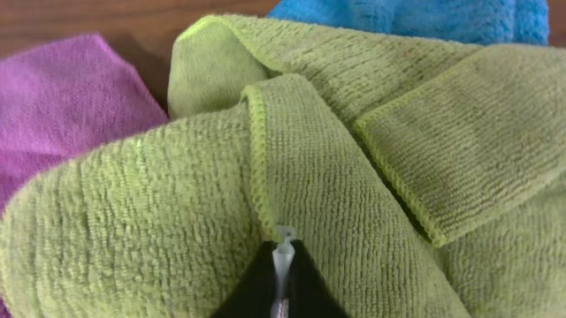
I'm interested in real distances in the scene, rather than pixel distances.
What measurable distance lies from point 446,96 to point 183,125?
0.11 metres

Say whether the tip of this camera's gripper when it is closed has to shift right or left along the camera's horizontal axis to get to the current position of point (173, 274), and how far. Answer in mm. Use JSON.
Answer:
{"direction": "left", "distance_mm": 32}

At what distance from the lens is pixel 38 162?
14.8 cm

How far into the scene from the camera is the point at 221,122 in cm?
10.2

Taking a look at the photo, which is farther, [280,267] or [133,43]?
[133,43]

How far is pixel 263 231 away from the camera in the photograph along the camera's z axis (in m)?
0.09

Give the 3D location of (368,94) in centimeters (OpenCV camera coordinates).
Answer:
(4.0, -2.9, 13.0)

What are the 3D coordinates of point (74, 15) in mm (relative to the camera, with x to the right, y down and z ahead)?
(-142, -98, 196)

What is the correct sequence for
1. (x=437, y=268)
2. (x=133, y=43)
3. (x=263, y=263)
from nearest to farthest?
(x=263, y=263)
(x=437, y=268)
(x=133, y=43)

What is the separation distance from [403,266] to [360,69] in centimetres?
9.0

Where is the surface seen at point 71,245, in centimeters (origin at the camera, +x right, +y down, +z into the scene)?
(-6.3, 2.6, 8.6)

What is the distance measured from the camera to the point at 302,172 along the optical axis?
97mm

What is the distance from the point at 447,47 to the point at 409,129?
0.05 m

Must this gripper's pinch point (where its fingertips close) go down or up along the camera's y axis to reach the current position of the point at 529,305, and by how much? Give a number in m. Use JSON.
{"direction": "down", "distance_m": 0.024}

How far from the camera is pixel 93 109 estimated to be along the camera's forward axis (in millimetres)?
135

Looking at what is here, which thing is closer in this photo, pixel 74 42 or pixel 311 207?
pixel 311 207

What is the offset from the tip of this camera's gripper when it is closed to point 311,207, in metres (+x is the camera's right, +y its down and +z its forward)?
(0.011, -0.019, 0.000)

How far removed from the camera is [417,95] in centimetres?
12.2

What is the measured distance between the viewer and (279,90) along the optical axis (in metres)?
0.11

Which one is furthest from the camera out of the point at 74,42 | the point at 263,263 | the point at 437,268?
the point at 74,42

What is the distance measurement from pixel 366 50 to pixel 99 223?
0.444ft

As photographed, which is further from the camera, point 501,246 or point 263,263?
point 501,246

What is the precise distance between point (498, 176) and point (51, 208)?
0.15 meters

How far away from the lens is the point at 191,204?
93 millimetres

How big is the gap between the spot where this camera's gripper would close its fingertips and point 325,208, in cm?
2.4

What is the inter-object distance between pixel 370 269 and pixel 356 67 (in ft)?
0.30

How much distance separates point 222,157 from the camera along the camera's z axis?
0.10m
